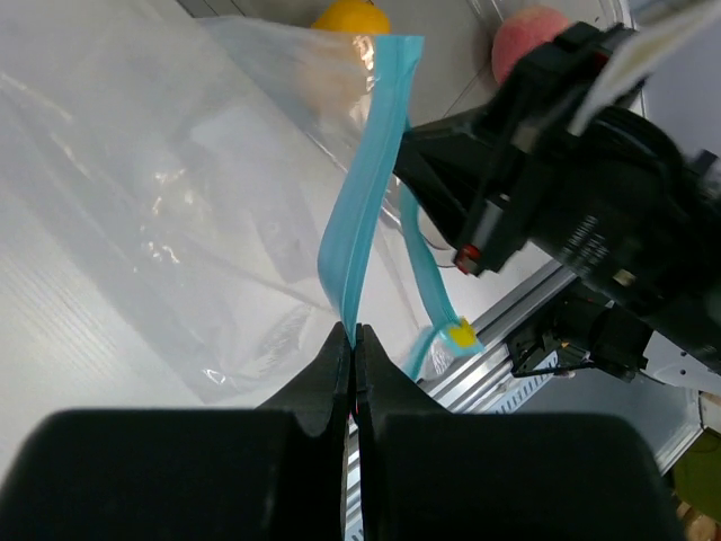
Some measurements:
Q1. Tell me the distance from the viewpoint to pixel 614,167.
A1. 6.1 in

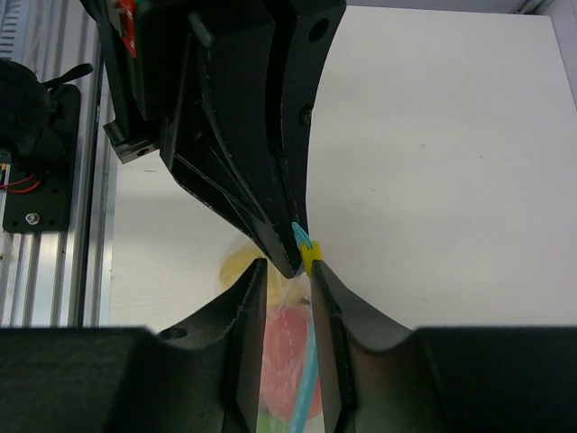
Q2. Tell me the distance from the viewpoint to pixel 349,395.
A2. 2.4 in

